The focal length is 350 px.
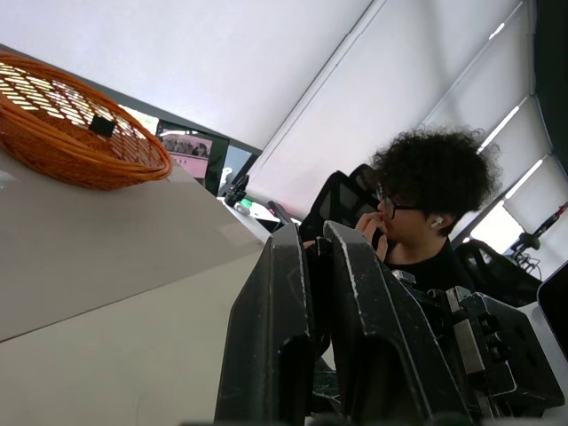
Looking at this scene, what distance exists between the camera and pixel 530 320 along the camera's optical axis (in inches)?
5.15

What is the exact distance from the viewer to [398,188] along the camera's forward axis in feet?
2.460

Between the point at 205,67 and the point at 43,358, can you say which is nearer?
the point at 43,358

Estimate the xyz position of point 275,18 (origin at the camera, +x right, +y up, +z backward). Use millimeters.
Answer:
(-23, 615, -1087)

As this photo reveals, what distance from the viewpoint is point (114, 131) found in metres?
0.615

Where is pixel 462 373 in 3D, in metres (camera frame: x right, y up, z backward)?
(0.069, -0.062, -0.131)

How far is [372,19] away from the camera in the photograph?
136.7cm

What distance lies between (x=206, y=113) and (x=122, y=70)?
0.339 metres

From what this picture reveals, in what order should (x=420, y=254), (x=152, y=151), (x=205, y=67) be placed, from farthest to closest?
(x=205, y=67) → (x=420, y=254) → (x=152, y=151)

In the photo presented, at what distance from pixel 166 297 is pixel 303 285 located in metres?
0.385

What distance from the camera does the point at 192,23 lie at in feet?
2.994

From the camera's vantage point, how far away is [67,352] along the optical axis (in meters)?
0.279

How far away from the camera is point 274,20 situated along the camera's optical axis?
109.4cm

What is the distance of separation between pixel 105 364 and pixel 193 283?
0.185m

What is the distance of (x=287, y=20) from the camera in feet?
3.692

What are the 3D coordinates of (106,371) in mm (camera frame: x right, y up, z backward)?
(-147, -133, -287)

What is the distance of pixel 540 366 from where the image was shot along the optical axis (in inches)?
4.69

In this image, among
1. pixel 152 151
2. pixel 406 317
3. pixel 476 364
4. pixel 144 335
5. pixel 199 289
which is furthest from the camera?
pixel 152 151

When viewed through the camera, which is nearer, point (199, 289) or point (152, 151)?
point (199, 289)

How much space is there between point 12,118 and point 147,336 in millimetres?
279

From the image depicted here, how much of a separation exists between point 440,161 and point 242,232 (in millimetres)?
445

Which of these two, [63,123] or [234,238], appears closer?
[63,123]

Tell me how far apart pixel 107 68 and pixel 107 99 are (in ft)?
0.764
